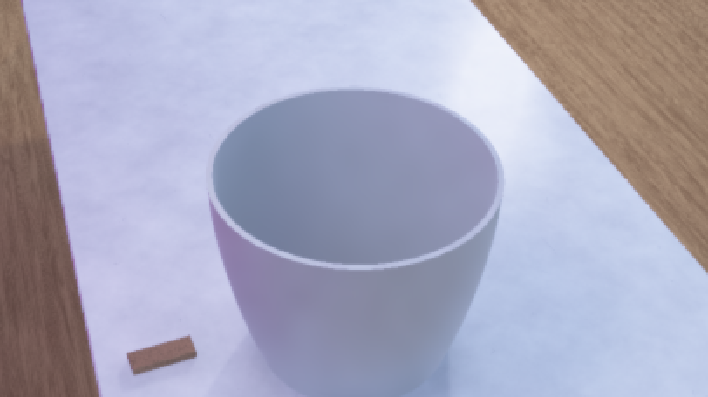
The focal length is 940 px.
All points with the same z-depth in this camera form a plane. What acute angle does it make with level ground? ~51°
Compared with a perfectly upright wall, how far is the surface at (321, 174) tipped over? ~8°
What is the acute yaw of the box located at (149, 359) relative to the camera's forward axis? ~67°
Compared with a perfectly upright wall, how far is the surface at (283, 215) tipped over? ~11°
